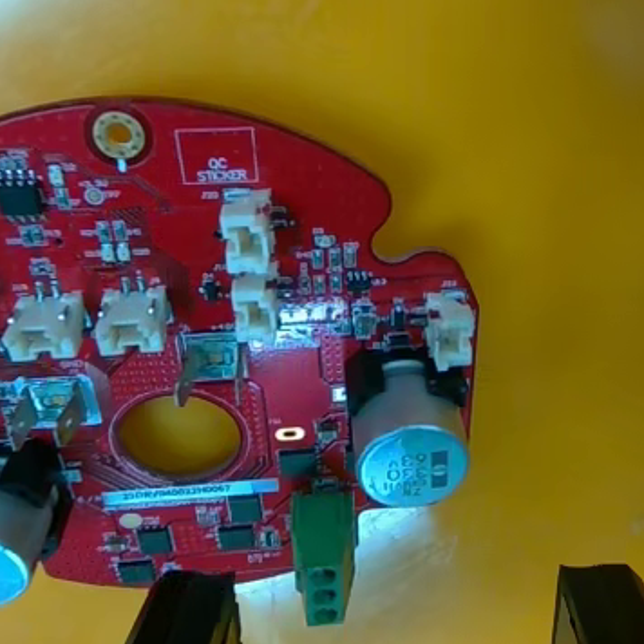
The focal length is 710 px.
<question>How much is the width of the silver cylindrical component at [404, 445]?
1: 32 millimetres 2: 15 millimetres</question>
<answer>2</answer>
